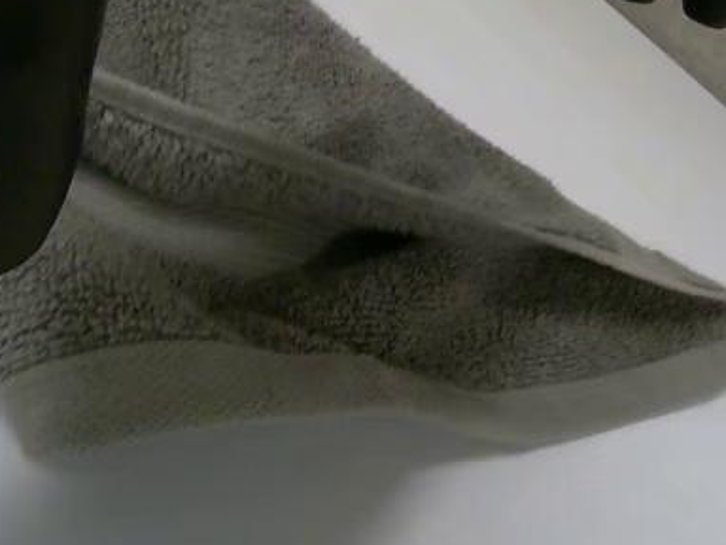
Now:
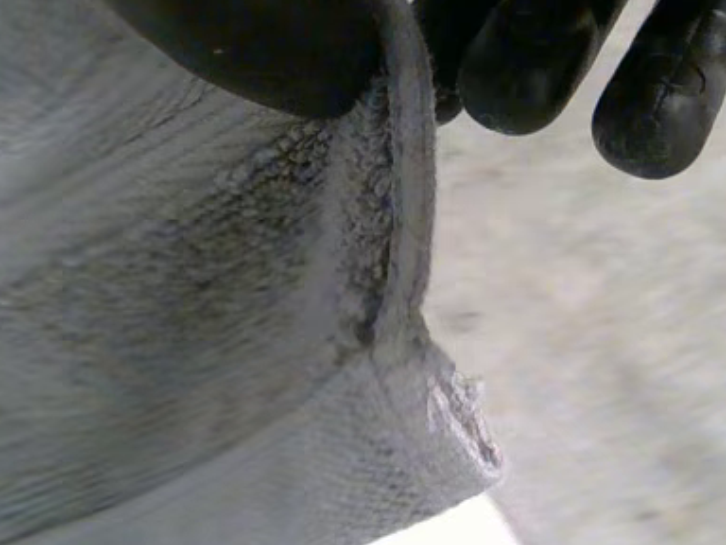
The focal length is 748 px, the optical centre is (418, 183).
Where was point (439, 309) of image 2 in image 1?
out of view
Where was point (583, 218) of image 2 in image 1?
out of view
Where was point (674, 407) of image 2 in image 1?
out of view
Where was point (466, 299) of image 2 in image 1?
out of view
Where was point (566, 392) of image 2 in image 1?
out of view
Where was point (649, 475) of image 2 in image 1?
out of view
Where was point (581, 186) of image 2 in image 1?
out of view
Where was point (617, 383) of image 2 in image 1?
out of view
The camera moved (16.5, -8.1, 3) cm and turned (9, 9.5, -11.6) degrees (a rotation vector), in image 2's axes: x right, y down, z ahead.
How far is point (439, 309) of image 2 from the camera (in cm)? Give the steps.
In image 1: out of view, so can't triangulate
Depth by eye: about 63.1 cm
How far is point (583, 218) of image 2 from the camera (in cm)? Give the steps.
In image 1: out of view, so can't triangulate
Depth by eye: about 57.7 cm
